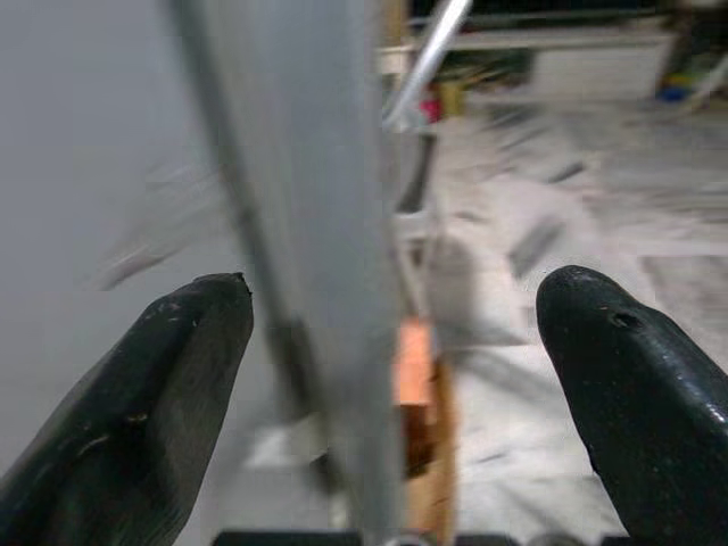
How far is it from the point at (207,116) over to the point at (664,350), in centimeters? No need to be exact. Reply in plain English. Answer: Straight-line distance, the point at (207,116) to the point at (664,350): 10 cm.
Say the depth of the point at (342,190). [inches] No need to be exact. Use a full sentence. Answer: The depth of the point at (342,190) is 5 in.
